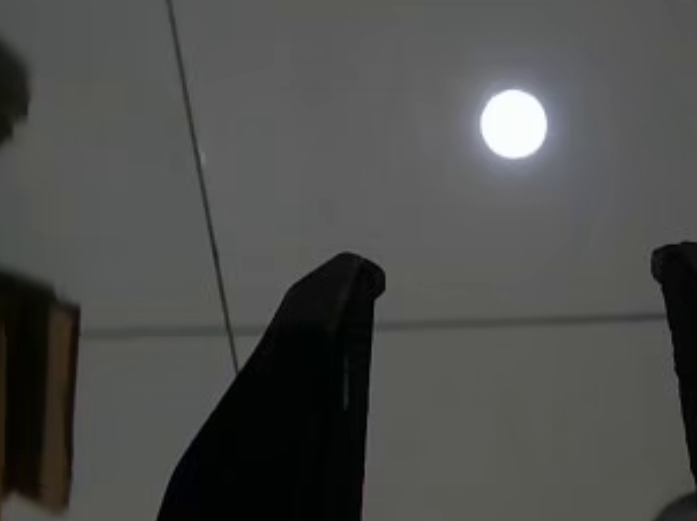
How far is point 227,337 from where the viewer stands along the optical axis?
28.67 inches

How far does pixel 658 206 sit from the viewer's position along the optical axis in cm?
59.1

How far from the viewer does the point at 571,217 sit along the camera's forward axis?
0.614 metres

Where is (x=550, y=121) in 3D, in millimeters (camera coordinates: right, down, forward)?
(132, -90, 598)

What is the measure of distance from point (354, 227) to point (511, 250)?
111 millimetres

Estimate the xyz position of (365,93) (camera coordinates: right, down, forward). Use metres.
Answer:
(0.013, -0.114, 0.633)

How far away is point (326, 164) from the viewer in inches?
25.89

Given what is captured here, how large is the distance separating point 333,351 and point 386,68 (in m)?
0.557

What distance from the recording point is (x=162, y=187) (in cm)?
70.2

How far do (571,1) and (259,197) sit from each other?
25.9cm

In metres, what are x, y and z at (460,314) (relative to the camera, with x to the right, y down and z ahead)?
(0.079, 0.037, 0.661)

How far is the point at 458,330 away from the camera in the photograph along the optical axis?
0.664 m

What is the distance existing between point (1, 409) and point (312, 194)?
280 mm

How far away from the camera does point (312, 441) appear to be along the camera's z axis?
0.075 m

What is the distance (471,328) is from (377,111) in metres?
0.164

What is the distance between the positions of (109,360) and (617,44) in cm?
45.3

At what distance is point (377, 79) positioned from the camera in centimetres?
62.6

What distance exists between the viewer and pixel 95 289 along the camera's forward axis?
2.434 feet
